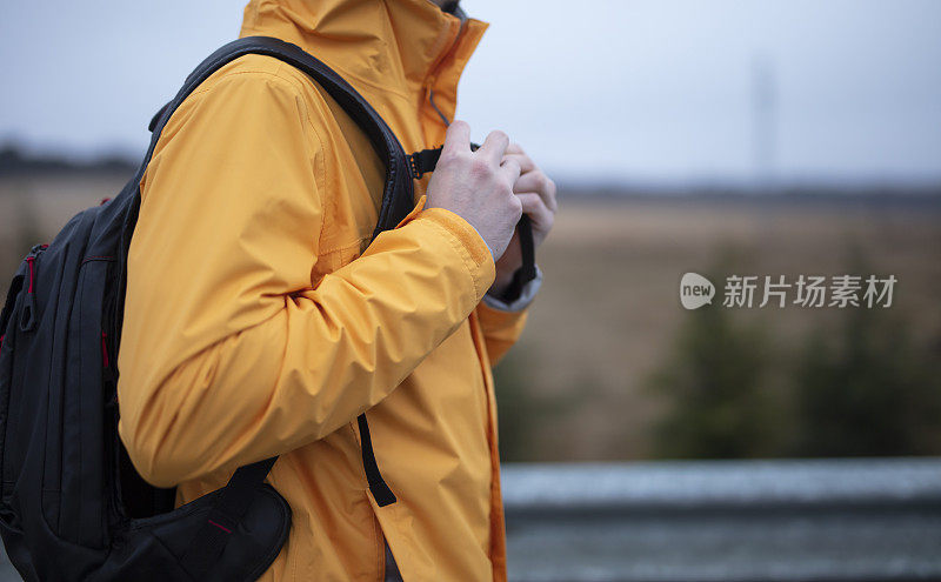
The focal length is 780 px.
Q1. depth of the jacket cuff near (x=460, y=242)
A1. 73.7 centimetres

